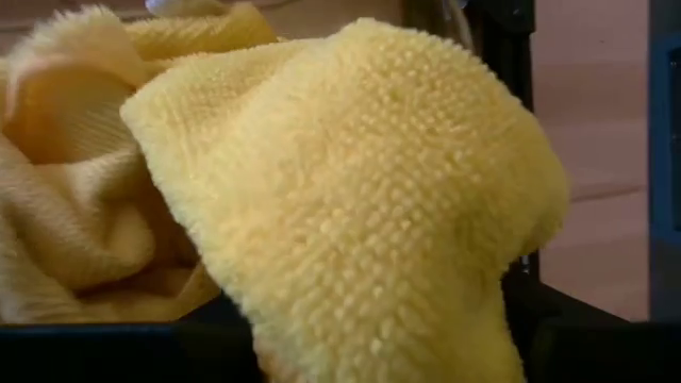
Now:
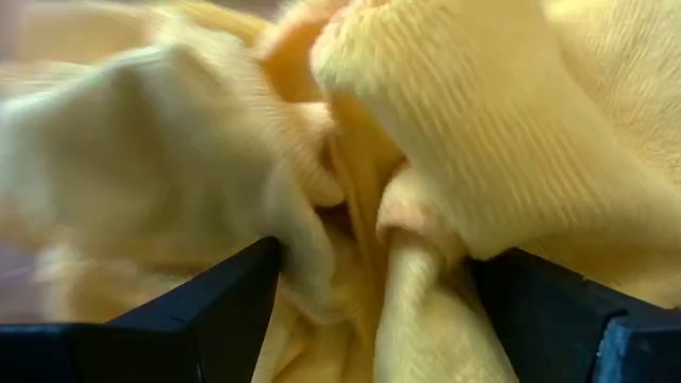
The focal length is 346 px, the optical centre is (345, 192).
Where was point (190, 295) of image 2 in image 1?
on the gripper
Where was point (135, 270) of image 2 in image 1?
out of view
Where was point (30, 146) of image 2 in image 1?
out of view
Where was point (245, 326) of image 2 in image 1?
on the gripper
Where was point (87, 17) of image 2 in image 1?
out of view
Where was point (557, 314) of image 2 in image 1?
on the gripper
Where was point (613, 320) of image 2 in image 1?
on the gripper
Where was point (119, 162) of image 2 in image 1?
out of view
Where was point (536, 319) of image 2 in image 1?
on the gripper
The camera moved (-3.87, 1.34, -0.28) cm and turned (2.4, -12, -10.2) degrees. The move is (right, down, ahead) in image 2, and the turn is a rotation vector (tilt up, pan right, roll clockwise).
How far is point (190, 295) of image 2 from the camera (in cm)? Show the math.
Same point in image 1: it moves with the camera, so can't triangulate
Depth by eye ≈ 6.7 cm
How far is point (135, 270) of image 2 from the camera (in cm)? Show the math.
Same point in image 1: out of view, so can't triangulate
Depth by eye ≈ 11.5 cm
